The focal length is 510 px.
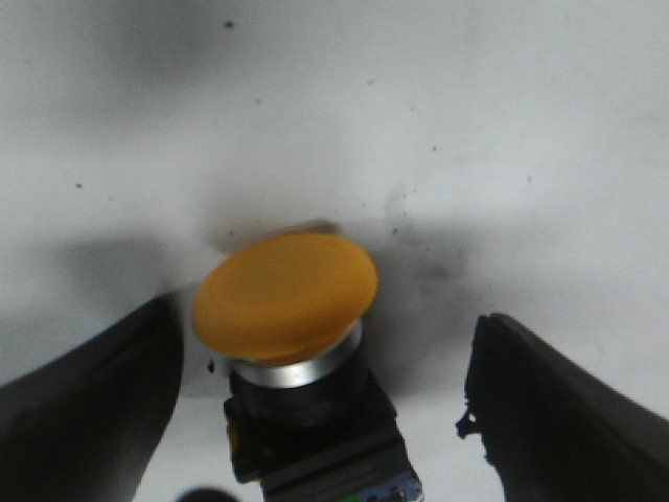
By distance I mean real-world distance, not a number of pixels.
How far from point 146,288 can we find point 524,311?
0.340 ft

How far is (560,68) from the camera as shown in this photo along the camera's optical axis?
127mm

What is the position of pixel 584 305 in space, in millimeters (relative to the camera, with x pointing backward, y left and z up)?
(-156, -75, -24)

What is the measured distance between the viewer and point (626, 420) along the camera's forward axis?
0.073 m

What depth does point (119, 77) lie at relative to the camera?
102mm

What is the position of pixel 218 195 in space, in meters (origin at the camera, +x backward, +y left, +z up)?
(-0.114, 0.026, 0.007)

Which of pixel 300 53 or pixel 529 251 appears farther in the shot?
pixel 529 251

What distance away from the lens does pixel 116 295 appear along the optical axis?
0.379 feet

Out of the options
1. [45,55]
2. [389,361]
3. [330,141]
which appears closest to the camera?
[45,55]

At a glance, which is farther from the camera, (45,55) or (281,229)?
(281,229)

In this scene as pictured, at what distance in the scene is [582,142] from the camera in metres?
0.136

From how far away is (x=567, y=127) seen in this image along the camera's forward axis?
0.133 m

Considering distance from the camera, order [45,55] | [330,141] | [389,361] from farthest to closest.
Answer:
1. [389,361]
2. [330,141]
3. [45,55]

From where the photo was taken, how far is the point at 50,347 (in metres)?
0.115

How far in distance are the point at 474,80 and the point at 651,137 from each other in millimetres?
58

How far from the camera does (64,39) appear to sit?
0.318ft

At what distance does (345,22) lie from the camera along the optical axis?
4.32 inches

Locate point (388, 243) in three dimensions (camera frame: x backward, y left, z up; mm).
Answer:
(-130, -13, -4)

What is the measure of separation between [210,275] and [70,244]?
0.031 meters

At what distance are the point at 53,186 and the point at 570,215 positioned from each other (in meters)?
0.128

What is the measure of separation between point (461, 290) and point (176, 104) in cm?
8.7

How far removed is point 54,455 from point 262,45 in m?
0.081
